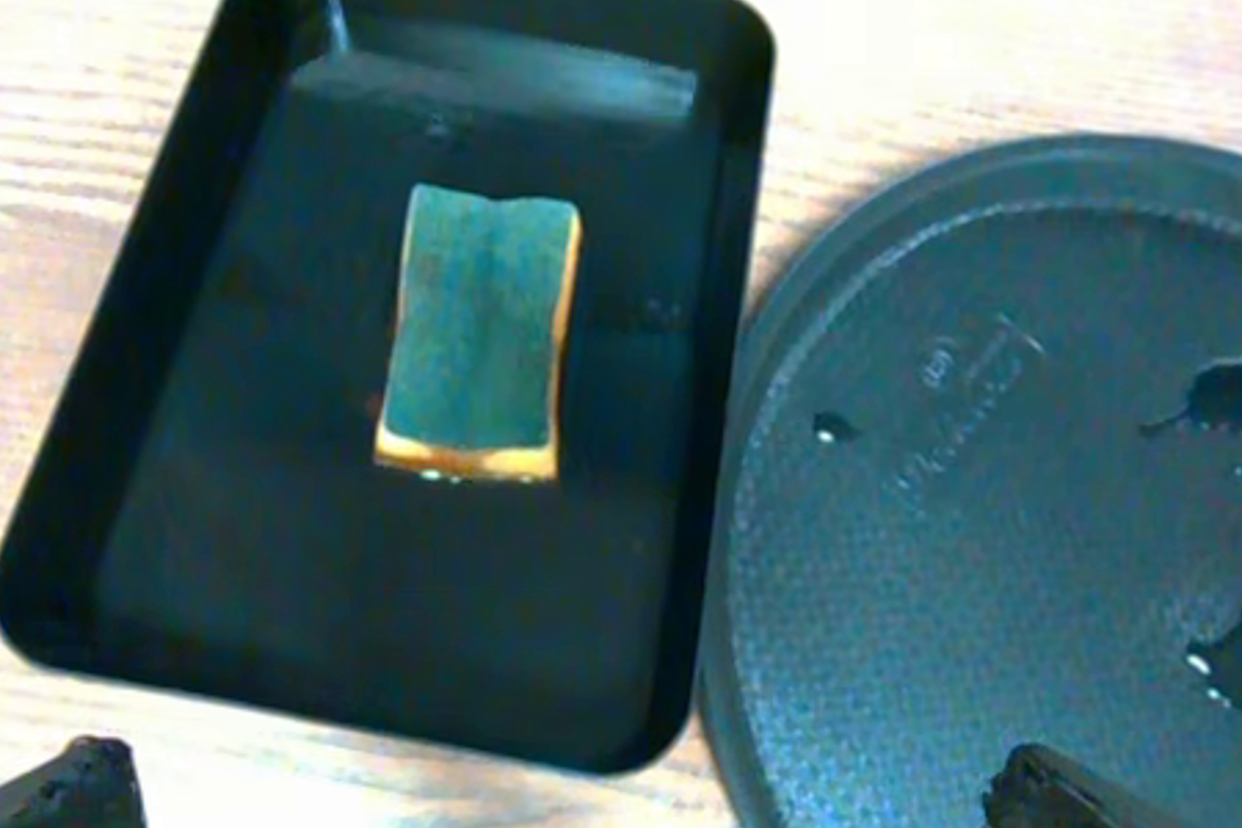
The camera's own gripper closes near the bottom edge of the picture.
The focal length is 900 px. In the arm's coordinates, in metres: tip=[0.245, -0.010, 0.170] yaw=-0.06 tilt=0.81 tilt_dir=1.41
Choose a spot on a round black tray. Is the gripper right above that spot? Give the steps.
Round black tray: at (1003, 614)
Where the gripper would land: (492, 796)
Error right in the image ≈ 0.165 m
Error up in the image ≈ 0.058 m
Image right, in the arm's axes = (cos(yaw), sin(yaw)) = (cos(-0.06), sin(-0.06)) = (0.998, -0.060)
Image up, in the arm's axes = (-sin(yaw), cos(yaw)) = (0.060, 0.998)
Move = error right · image right + error up · image up = 0.165 · (0.998, -0.060) + 0.058 · (0.060, 0.998) = (0.168, 0.048) m
Goal = tip + move = (0.245, -0.010) + (0.168, 0.048) = (0.413, 0.038) m
Distance to move = √(0.168² + 0.048²) = 0.175 m
Lined up (within 0.02 m)? 0.175 ≥ 0.02, so no
